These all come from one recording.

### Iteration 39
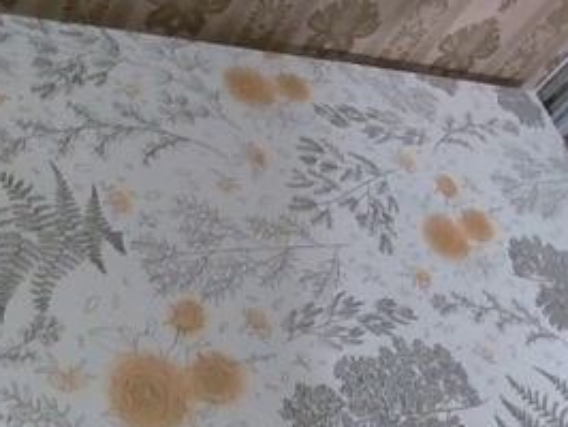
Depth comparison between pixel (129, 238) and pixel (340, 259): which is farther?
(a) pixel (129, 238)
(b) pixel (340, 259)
(b) pixel (340, 259)
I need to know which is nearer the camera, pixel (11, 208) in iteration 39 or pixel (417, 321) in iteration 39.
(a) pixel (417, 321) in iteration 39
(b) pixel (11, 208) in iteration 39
(b) pixel (11, 208) in iteration 39

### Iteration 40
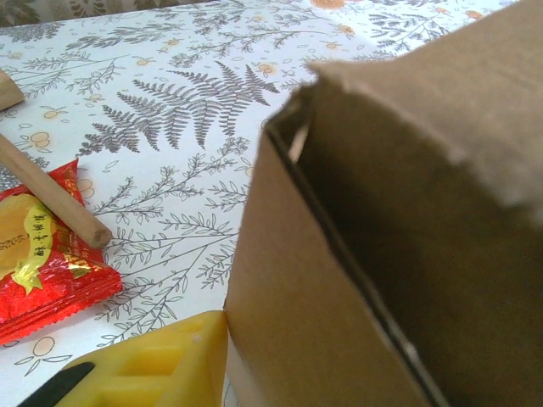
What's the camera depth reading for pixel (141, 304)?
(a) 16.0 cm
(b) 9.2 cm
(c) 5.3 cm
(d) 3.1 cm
(a) 16.0 cm

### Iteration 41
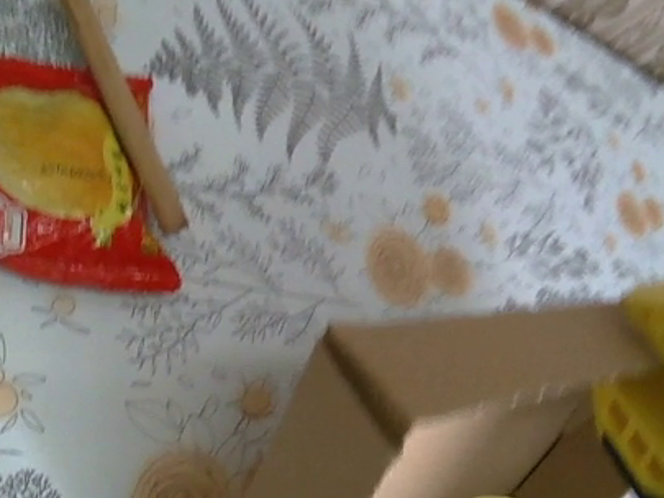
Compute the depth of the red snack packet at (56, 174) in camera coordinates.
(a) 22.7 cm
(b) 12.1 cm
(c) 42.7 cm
(a) 22.7 cm
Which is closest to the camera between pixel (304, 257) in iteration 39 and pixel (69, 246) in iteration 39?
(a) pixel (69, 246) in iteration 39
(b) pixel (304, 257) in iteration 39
(a) pixel (69, 246) in iteration 39
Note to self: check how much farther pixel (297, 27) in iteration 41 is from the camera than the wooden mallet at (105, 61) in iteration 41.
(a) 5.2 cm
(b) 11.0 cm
(b) 11.0 cm

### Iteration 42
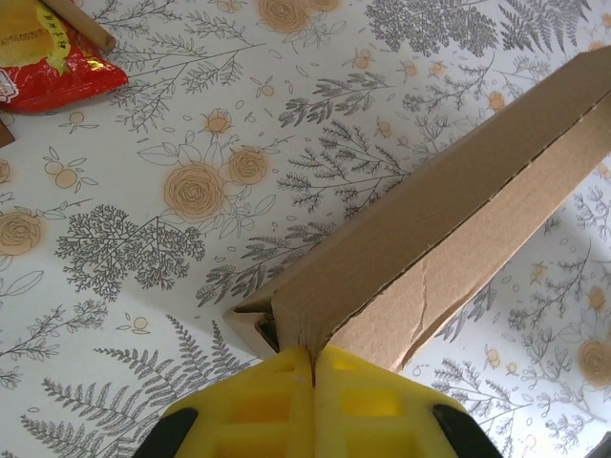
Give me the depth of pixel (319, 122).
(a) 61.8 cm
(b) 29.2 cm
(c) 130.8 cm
(b) 29.2 cm
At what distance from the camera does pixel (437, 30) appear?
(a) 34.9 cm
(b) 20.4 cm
(a) 34.9 cm
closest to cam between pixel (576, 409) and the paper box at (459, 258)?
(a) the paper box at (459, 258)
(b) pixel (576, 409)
(a) the paper box at (459, 258)
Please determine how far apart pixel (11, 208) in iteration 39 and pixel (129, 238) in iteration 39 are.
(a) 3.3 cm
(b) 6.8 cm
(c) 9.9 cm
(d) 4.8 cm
(b) 6.8 cm
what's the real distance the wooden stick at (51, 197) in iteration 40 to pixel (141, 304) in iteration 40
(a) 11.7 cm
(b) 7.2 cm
(b) 7.2 cm
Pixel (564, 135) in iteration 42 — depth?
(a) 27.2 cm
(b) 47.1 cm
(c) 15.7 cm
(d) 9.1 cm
(c) 15.7 cm
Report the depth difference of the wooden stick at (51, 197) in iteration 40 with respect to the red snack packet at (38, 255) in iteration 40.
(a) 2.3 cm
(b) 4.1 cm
(a) 2.3 cm
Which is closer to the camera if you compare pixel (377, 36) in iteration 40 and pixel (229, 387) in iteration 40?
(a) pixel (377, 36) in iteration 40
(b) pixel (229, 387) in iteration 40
(b) pixel (229, 387) in iteration 40
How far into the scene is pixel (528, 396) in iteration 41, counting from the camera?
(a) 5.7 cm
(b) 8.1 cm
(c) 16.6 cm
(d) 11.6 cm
(c) 16.6 cm
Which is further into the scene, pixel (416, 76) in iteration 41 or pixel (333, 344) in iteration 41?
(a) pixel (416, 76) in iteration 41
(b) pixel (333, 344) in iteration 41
(a) pixel (416, 76) in iteration 41
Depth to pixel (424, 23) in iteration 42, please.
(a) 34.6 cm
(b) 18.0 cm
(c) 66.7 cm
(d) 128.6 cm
(a) 34.6 cm
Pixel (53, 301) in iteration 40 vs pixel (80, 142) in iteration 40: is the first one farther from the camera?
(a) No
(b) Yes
(a) No
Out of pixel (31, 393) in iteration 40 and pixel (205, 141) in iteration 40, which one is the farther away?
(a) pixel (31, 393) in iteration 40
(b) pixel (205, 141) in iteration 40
(b) pixel (205, 141) in iteration 40
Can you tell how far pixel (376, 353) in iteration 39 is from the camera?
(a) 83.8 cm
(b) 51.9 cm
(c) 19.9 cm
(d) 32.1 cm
(b) 51.9 cm
